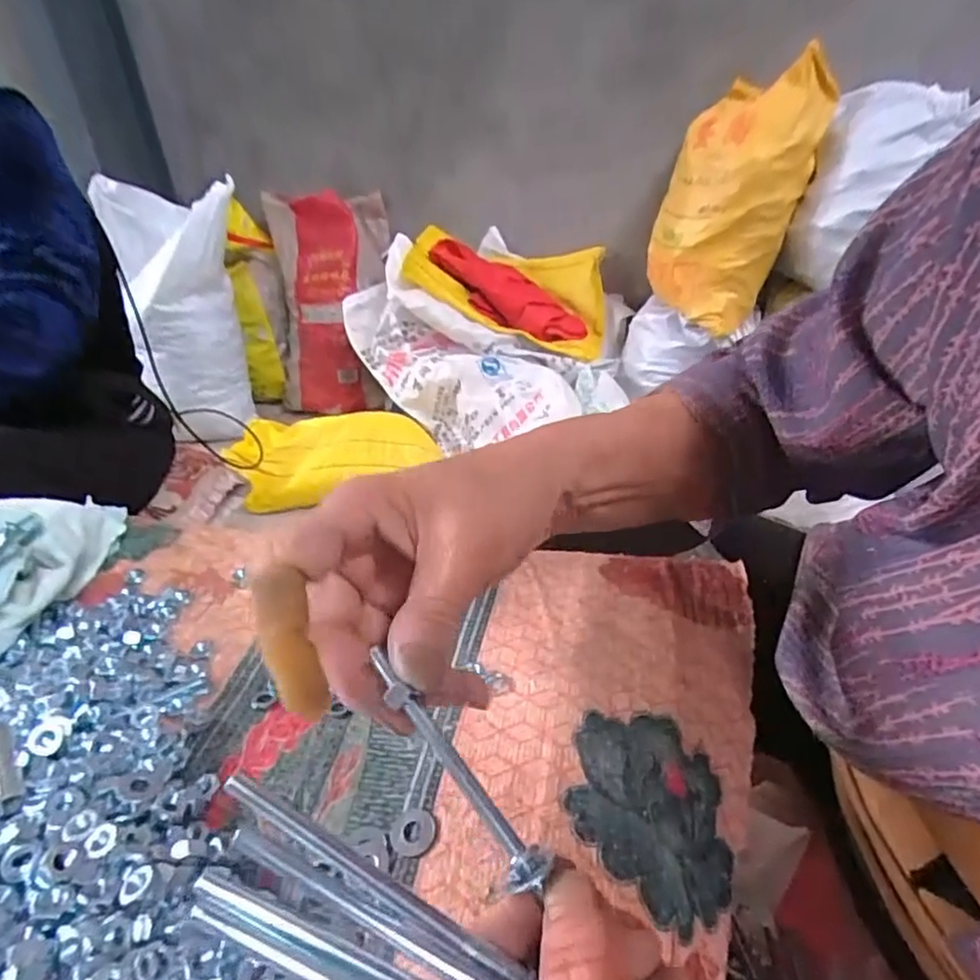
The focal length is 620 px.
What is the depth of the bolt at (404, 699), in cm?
19.8
